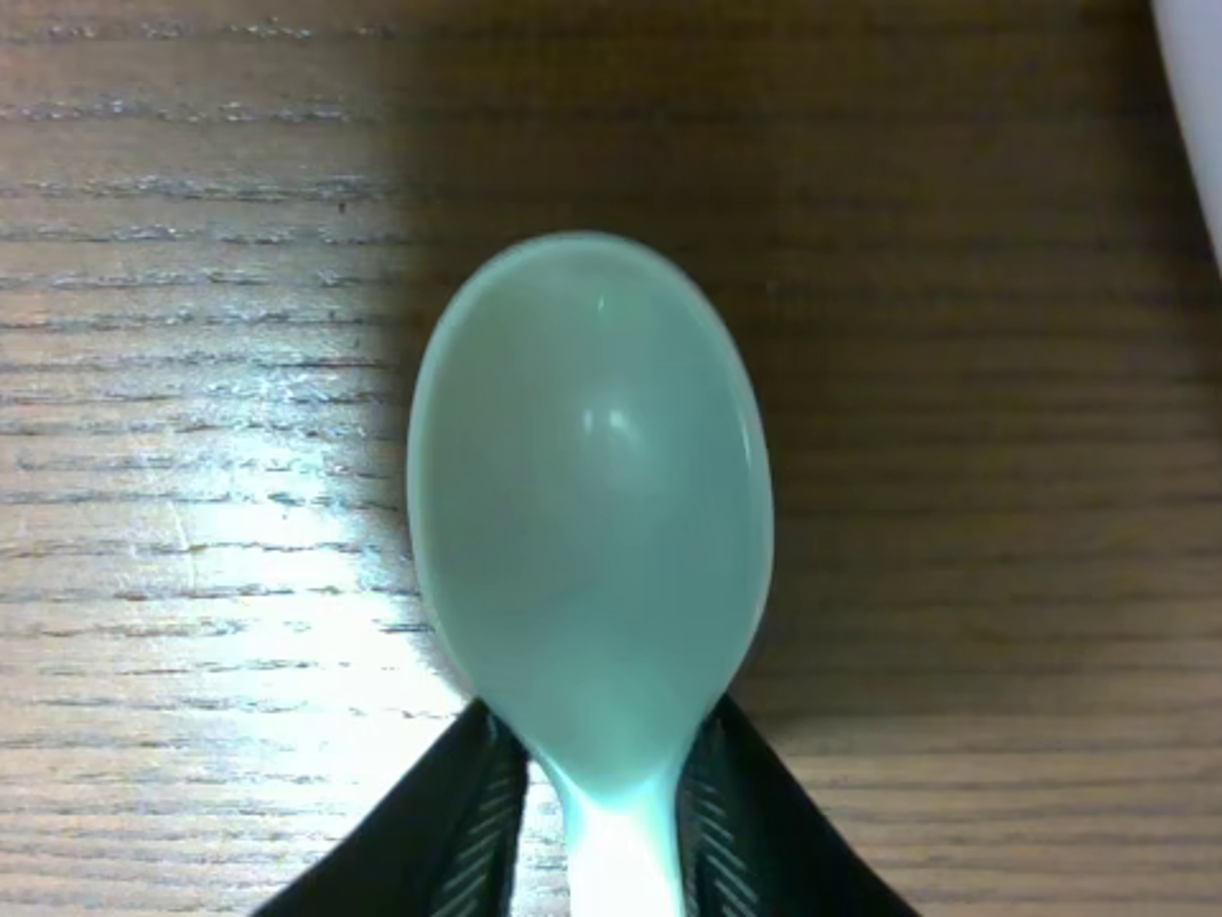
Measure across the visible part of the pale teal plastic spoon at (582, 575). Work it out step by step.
True size ≈ 3.3 cm
Edge pixels: (421, 575), (767, 575)
Size in pixels = 767 − 421 = 346 px
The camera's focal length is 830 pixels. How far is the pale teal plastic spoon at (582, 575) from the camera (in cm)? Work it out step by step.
Distance from the camera = focal length × true size / size in pixels = 830 × 3.3 / 346 = 7.9 cm
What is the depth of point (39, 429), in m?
0.080
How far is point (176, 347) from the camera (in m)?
0.076
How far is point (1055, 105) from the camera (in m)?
0.067
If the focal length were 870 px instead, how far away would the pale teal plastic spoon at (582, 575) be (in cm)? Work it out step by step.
Distance from the camera = focal length × true size / size in pixels = 870 × 3.3 / 346 = 8.3 cm
